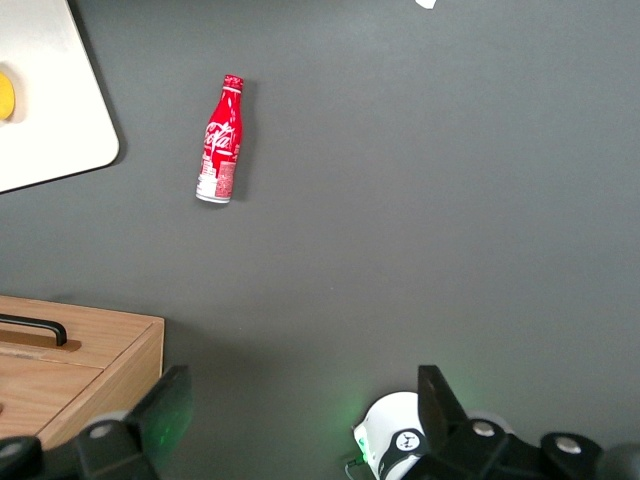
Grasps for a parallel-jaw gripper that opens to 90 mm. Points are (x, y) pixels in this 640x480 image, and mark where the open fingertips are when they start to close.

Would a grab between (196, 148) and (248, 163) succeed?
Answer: Yes

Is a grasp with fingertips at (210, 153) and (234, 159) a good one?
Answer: No

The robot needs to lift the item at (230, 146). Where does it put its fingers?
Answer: [[202, 135], [247, 145]]

